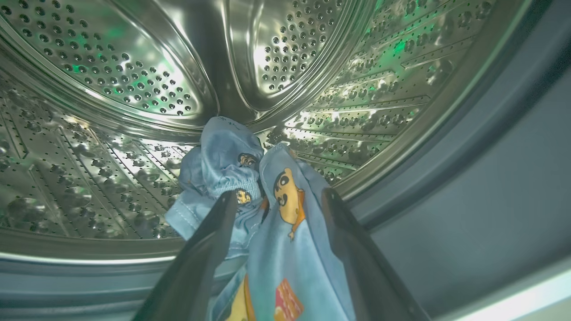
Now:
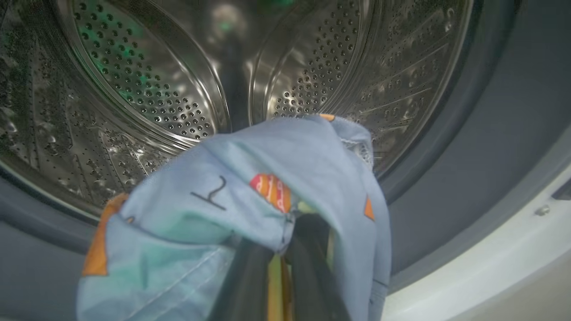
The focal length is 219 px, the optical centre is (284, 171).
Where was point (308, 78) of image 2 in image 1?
[299, 13]
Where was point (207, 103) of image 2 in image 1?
[180, 70]
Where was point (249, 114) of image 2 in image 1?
[234, 75]
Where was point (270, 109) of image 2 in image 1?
[258, 64]
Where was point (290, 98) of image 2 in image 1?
[280, 44]
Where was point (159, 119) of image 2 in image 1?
[129, 99]
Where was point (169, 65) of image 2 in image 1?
[122, 29]
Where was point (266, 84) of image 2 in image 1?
[246, 31]
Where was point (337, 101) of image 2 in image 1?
[341, 38]
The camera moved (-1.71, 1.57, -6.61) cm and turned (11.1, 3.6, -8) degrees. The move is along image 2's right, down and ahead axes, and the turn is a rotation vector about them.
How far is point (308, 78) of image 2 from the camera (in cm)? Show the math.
Match in image 1: (299, 13)
Lens distortion: small
With the camera's turn undone = (299, 13) rotated by (-11.1, -3.6, 8) degrees = (301, 73)
Shift in x = 301 − 308 = -7 px, too small to triangulate
Depth ≈ 41.9 cm
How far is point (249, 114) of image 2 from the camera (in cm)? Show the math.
Match in image 1: (234, 75)
Lens distortion: small
With the camera's turn undone = (234, 75) rotated by (-11.1, -3.6, 8) degrees = (233, 115)
Shift in x = 233 − 249 = -16 px
Pixels from centre = 233 − 284 = -51 px
Depth = (focal length × move right − pixels from centre × move ahead) / shift = (219 × (-1.71) − (-51) × (-6.61)) / (-16) = (-374.49 − 337.11) / (-16) = -711.6 / (-16) = 44.5 cm
